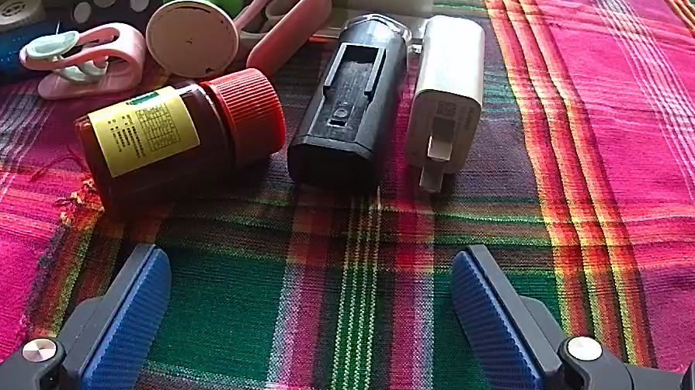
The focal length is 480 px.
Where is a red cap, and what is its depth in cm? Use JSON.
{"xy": [249, 115], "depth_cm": 13.1}
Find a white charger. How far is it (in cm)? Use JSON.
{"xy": [450, 96], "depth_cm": 12.6}
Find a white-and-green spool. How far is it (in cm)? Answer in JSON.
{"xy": [194, 26], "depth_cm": 16.3}
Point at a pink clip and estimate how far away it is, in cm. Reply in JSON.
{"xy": [89, 61], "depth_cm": 16.1}
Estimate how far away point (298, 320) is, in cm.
11.4
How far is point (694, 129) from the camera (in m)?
0.159
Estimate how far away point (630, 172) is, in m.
0.145
